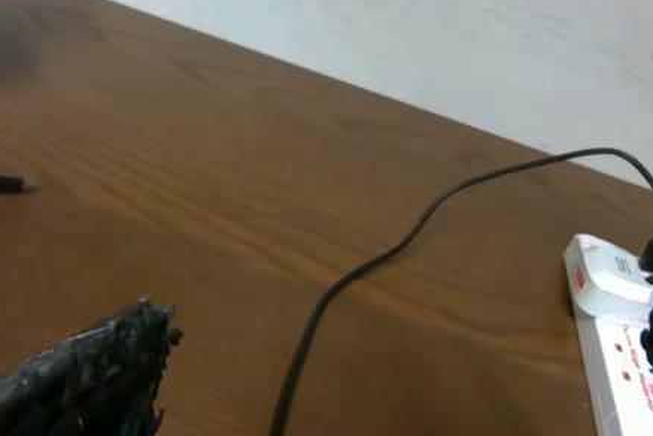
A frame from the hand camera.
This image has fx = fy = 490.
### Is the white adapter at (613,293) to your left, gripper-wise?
No

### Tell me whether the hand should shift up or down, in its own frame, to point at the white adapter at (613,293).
Down

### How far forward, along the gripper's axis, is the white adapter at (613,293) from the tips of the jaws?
~7.2 in

